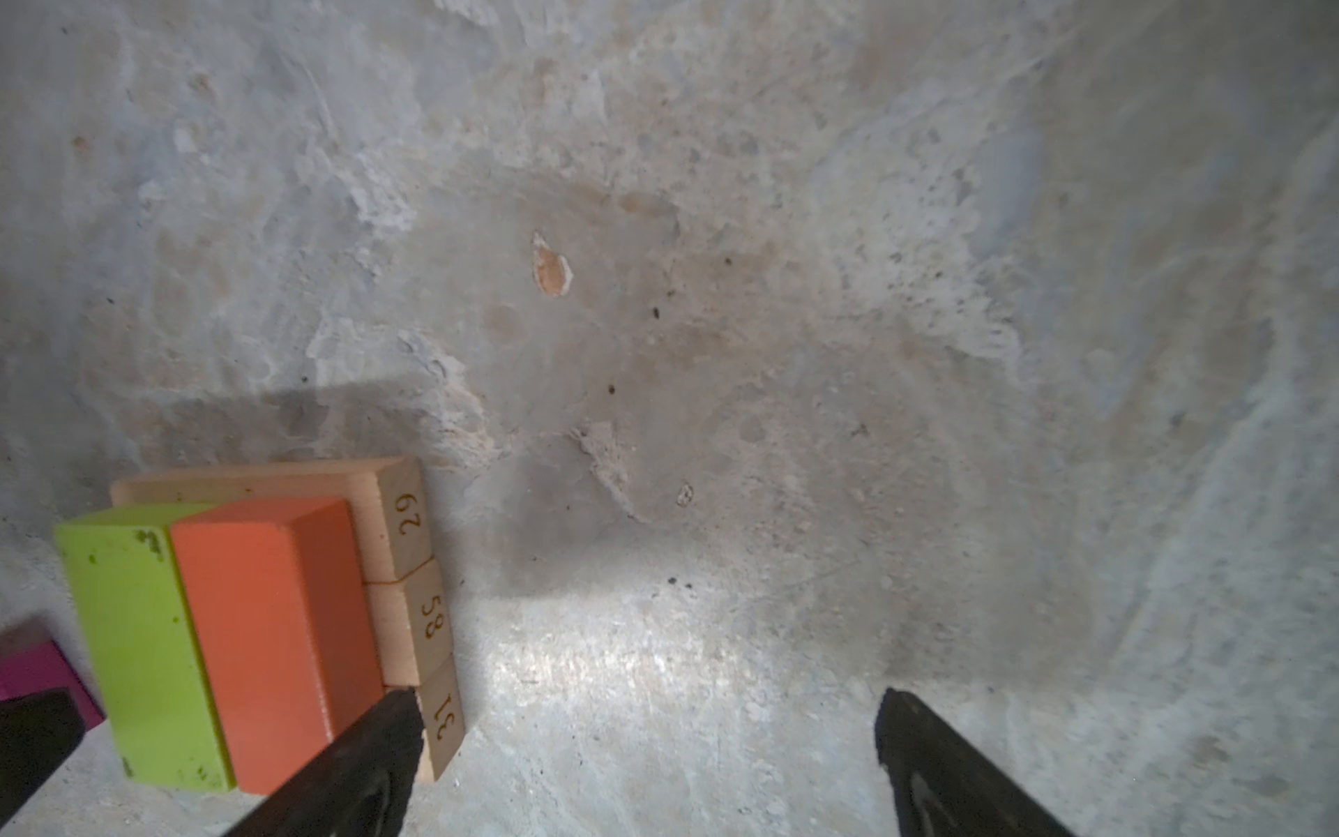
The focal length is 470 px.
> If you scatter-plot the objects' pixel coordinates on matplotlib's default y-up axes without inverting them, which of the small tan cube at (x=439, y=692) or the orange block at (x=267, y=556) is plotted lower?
The orange block
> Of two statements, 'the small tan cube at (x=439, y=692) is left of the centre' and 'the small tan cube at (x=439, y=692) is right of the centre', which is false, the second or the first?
The second
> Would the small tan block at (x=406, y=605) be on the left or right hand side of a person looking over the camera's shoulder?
Left
